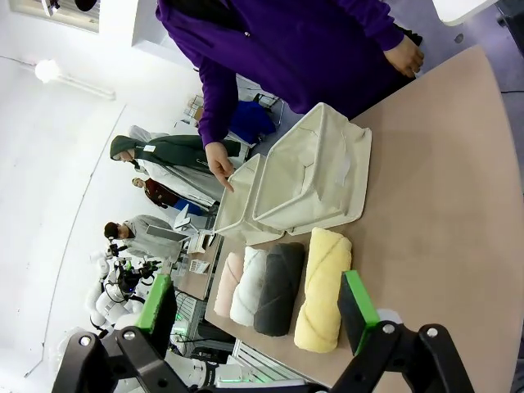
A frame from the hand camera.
A grasp on the dark grey towel seen at (284, 264) requires a jaw opening of about 76 mm.
Between the yellow towel seen at (317, 327) and the white towel seen at (248, 291), the object deeper in the scene is the white towel.
